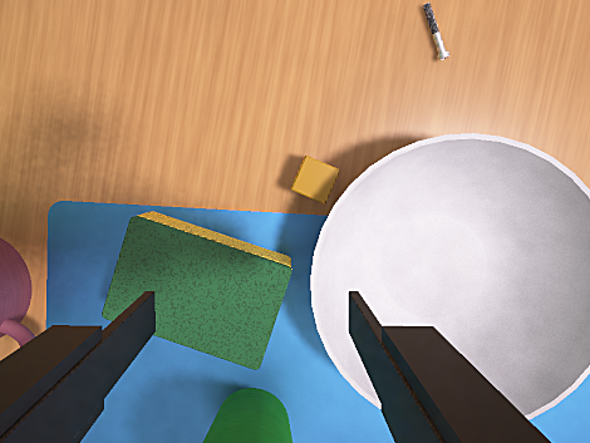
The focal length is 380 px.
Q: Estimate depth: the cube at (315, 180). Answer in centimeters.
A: 24.0 centimeters
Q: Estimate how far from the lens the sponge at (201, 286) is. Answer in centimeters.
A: 23.8 centimeters
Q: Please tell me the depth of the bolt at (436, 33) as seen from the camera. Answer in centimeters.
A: 24.6 centimeters
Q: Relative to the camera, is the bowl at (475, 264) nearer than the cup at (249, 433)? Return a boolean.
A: false
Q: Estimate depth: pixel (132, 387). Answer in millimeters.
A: 282 millimeters
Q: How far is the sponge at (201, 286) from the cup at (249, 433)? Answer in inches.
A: 3.5 inches
